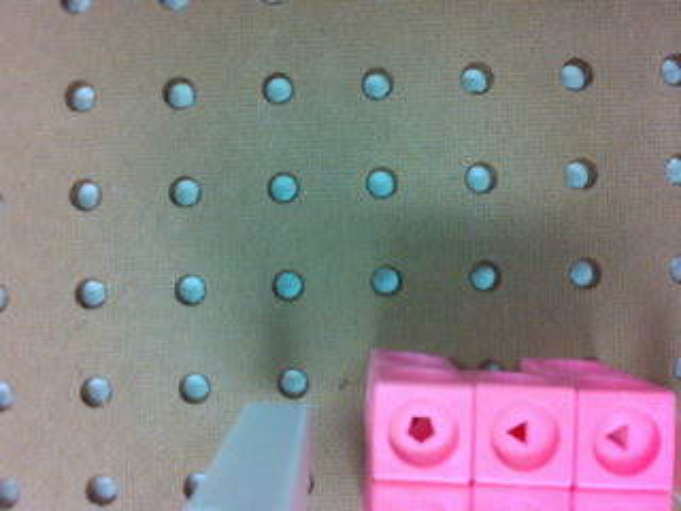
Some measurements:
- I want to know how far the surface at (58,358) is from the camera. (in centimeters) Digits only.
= 16.8
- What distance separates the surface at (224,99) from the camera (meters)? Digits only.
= 0.167
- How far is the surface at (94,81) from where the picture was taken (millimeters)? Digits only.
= 168
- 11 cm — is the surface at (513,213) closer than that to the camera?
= no
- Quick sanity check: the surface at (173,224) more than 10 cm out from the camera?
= yes
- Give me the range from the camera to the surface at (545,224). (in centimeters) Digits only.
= 16.7
